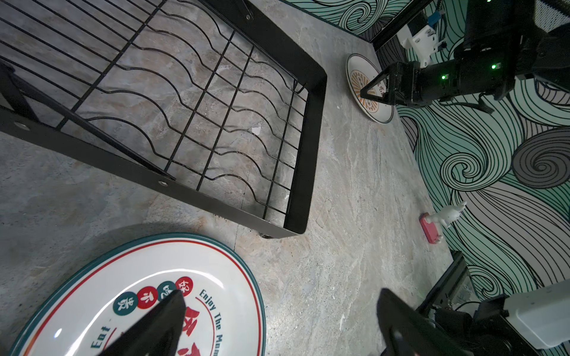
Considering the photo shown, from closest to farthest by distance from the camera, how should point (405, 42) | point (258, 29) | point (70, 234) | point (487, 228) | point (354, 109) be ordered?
point (70, 234), point (258, 29), point (405, 42), point (354, 109), point (487, 228)

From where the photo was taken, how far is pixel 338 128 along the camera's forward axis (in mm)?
453

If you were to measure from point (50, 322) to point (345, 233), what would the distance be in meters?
0.369

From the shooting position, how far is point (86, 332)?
168 millimetres

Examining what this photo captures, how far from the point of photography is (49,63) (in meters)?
0.194

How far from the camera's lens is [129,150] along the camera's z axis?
0.510 feet

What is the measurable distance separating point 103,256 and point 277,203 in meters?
0.202

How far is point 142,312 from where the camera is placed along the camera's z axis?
190 millimetres

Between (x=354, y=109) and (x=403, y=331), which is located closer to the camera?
(x=403, y=331)

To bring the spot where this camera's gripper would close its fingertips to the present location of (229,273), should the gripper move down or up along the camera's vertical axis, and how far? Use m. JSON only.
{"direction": "down", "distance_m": 0.047}

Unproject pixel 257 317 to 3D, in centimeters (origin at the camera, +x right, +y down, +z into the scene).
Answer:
(-2.7, 14.4, 22.9)

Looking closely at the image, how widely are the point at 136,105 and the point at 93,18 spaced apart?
0.297 feet

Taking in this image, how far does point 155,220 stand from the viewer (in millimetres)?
218

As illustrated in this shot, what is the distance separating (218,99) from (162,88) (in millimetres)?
68

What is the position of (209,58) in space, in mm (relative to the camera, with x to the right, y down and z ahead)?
(-103, -165, 285)

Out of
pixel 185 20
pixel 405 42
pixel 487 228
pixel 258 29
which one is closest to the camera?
pixel 185 20

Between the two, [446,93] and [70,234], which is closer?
[70,234]

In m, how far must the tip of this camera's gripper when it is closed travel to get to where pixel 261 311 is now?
0.164

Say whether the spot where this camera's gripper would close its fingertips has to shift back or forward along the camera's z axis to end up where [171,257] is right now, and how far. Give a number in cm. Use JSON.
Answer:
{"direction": "forward", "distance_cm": 11.4}

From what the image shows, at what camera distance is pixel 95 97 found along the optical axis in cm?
21.2

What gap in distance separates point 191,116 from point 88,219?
5.56 inches

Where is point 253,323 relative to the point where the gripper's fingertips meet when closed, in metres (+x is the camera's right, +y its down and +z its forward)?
(-0.031, 0.100, 0.135)

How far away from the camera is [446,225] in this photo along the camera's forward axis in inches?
19.77

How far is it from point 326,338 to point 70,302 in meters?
0.299

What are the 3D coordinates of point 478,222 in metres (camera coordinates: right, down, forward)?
(0.591, 0.111, 0.600)

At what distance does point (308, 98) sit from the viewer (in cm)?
37.5
